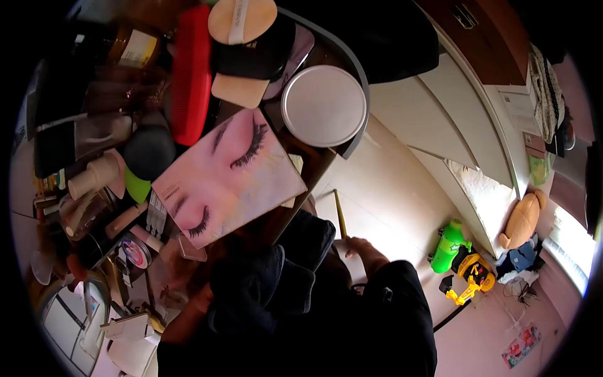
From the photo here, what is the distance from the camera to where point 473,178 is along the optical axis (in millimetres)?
617

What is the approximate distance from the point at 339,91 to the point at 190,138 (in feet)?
0.536

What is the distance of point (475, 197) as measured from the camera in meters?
0.655

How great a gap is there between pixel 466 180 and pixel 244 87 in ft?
2.875

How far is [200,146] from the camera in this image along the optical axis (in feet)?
0.612

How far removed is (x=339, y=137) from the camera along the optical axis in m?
0.186

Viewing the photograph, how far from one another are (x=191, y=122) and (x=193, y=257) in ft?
0.655

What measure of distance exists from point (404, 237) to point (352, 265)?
81.5 centimetres

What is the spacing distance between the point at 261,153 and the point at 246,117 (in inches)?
1.63

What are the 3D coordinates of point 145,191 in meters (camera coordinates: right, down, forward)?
(-0.208, 0.001, 0.188)

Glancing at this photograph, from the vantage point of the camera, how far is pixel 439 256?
1.184m

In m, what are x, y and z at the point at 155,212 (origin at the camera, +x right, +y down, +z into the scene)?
(-0.223, 0.033, 0.223)

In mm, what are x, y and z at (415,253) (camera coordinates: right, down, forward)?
(911, 527, 1371)

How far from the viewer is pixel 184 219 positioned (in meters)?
0.213

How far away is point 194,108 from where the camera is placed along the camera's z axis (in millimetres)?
167

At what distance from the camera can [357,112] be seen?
17.5 cm

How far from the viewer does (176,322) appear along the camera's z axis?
0.244m
